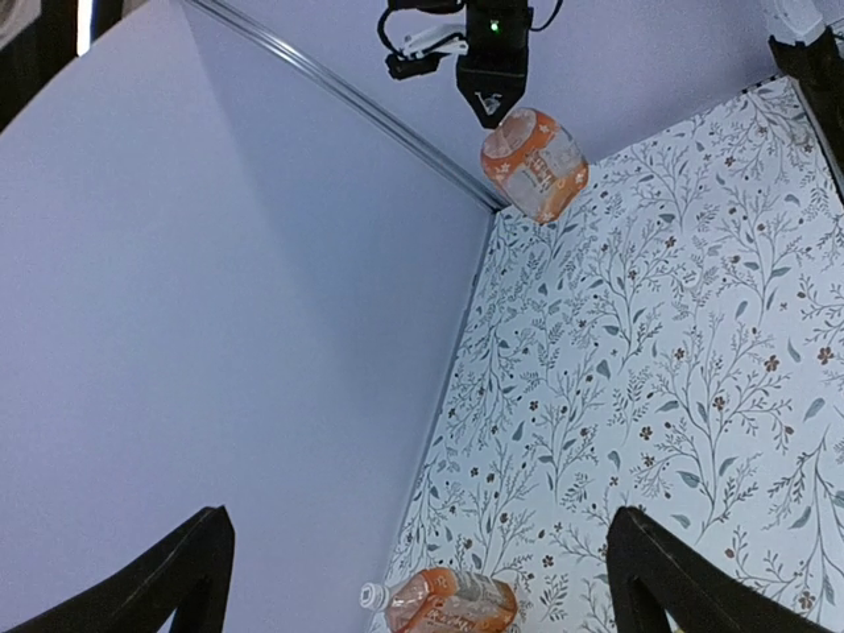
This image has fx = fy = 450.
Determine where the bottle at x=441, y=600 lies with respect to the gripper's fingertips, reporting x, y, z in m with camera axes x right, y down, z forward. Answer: (0.025, 0.265, 0.329)
